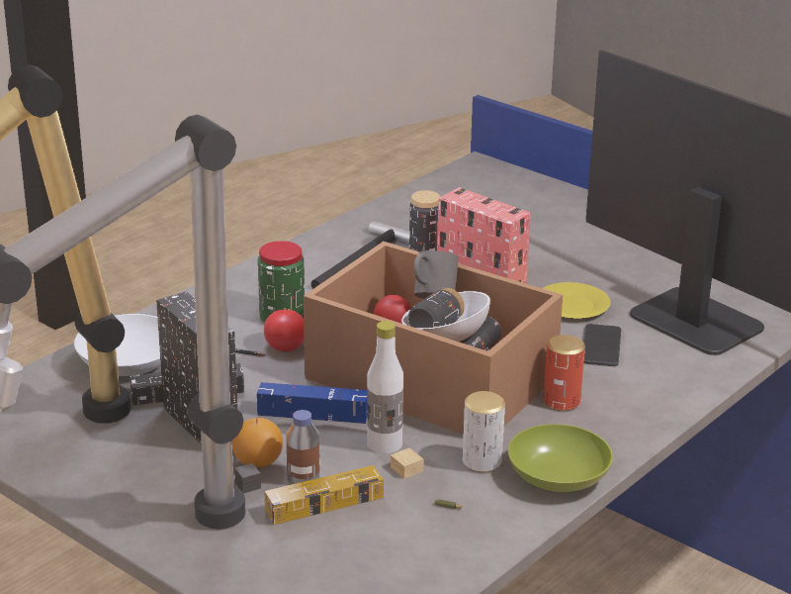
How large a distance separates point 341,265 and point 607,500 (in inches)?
34.24

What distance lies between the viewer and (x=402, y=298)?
2.88m

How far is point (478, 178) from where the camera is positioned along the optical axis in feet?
11.96

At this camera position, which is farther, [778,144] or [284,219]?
[284,219]

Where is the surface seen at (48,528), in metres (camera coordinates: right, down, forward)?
(-0.841, 0.560, 3.820)

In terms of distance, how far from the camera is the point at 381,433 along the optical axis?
2.63 meters

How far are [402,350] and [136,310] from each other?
222.4 cm

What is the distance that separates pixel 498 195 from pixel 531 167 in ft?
0.54

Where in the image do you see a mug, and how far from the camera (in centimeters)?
(434,272), 282.9 centimeters

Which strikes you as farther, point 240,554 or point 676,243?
point 676,243

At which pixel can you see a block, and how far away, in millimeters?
[406, 462], 2584 millimeters

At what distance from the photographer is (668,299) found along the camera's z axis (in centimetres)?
312.0

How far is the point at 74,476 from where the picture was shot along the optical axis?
258.1 cm

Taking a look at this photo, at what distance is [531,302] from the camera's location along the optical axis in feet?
9.27

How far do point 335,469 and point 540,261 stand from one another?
2.822 ft

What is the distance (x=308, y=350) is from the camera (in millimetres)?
2827

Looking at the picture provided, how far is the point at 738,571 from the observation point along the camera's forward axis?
12.158 ft

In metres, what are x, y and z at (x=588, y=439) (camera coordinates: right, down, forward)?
(0.324, 0.238, 2.636)

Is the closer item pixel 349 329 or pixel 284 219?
pixel 349 329
